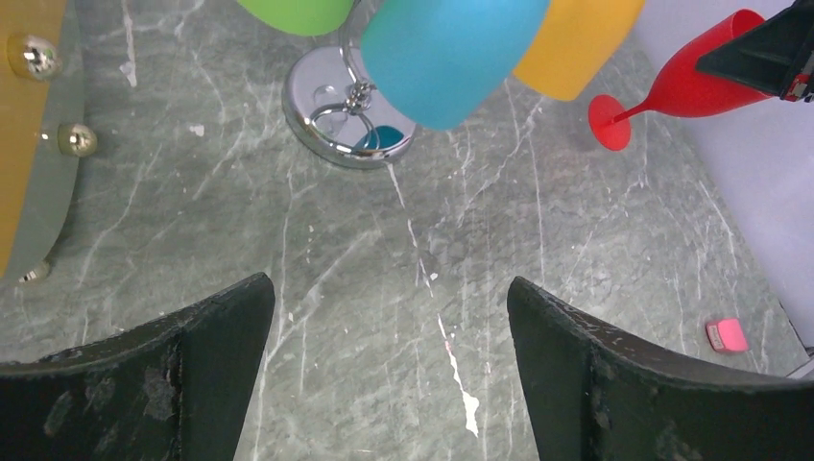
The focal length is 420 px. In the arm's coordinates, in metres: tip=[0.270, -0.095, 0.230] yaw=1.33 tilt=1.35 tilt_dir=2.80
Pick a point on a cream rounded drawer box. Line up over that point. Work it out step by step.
Cream rounded drawer box: pixel (46, 136)
Spot straight below the gripper: (291, 361)
Offset right in the picture ≈ -0.172 m
Offset up in the picture ≈ 0.107 m
Picture right, in the arm's axes = (cos(yaw), sin(yaw)) = (cos(1.33), sin(1.33)) = (0.238, 0.971)
Picture up, in the arm's axes = (-sin(yaw), cos(yaw)) = (-0.971, 0.238)
Move = offset right × picture right + offset up × picture up = -0.172 × (0.238, 0.971) + 0.107 × (-0.971, 0.238) = (-0.145, -0.142) m
New position = tip + move = (0.270, -0.095) + (-0.145, -0.142) = (0.125, -0.237) m
Distance to move = √((-0.145)² + (-0.142)²) = 0.203 m
Lined up to begin with (within 0.02 m)? 0.203 ≥ 0.02, so no
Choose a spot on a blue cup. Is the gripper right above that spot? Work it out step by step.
Blue cup: pixel (444, 47)
Spot straight below the gripper: (291, 361)
Offset right in the picture ≈ 0.025 m
Offset up in the picture ≈ 0.122 m
Picture right, in the arm's axes = (cos(yaw), sin(yaw)) = (cos(1.33), sin(1.33)) = (0.238, 0.971)
Picture up, in the arm's axes = (-sin(yaw), cos(yaw)) = (-0.971, 0.238)
Move = offset right × picture right + offset up × picture up = 0.025 × (0.238, 0.971) + 0.122 × (-0.971, 0.238) = (-0.113, 0.053) m
New position = tip + move = (0.270, -0.095) + (-0.113, 0.053) = (0.157, -0.042) m
Distance to move = √((-0.113)² + 0.053²) = 0.125 m
Lined up (within 0.02 m)? 0.125 ≥ 0.02, so no
